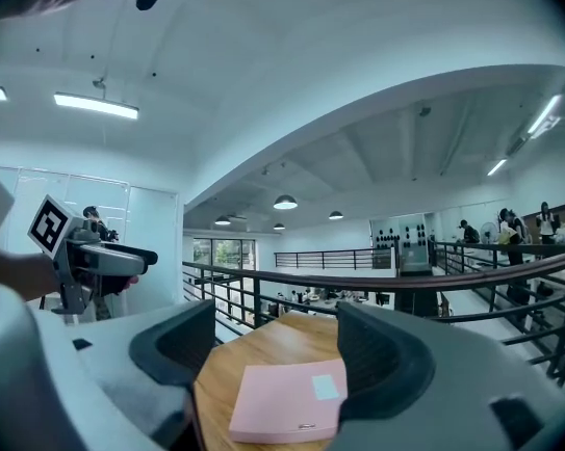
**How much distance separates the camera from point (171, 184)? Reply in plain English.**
It's about 2.59 m away.

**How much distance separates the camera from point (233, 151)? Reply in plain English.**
It's about 1.78 m away.

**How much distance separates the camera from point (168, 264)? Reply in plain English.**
It's about 2.43 m away.

